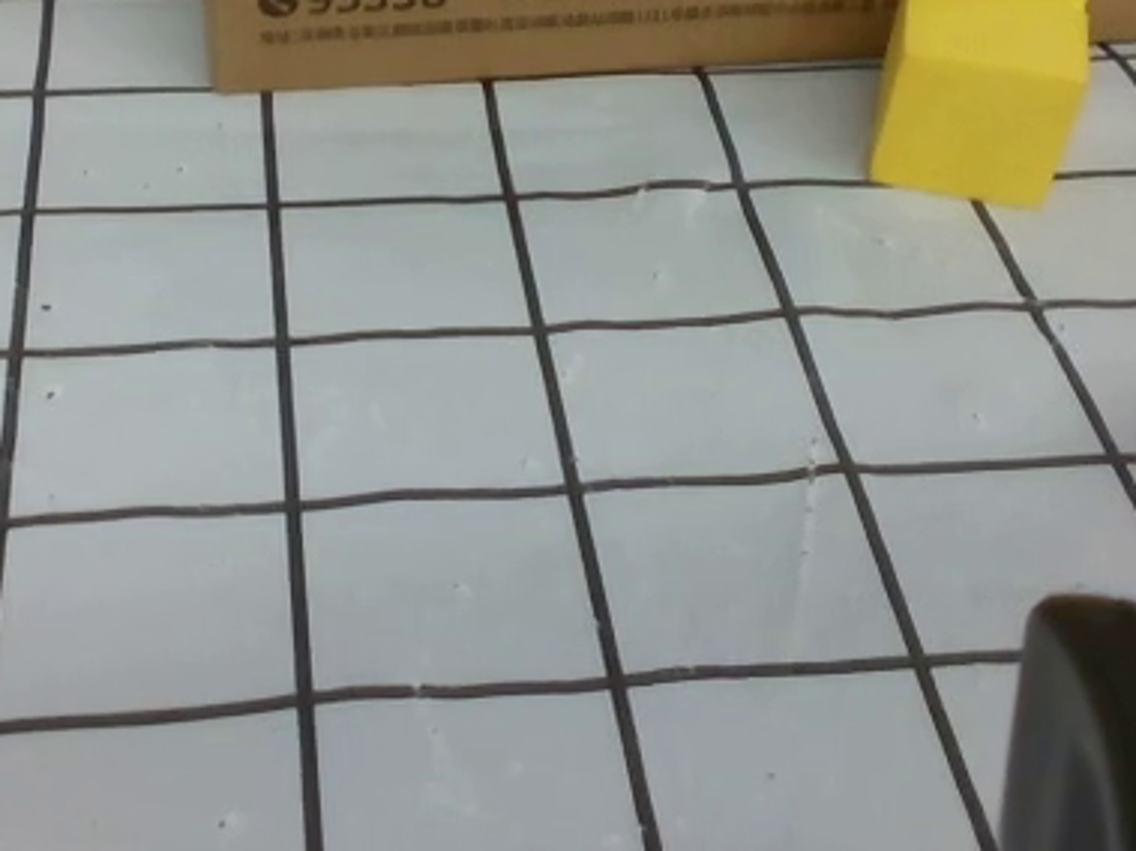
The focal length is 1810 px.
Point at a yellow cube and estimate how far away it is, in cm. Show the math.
Position in the image: (978, 73)
Opposite edges: (885, 62), (1083, 98)
Apparent size = √((1083 − 885)² + (98 − 62)²) = 201 px
True size ≈ 3.8 cm
Distance = focal length × true size / apparent size = 1810 × 3.8 / 201 = 34.2 cm
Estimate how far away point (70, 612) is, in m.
0.287
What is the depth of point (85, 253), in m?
0.352
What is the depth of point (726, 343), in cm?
34.0
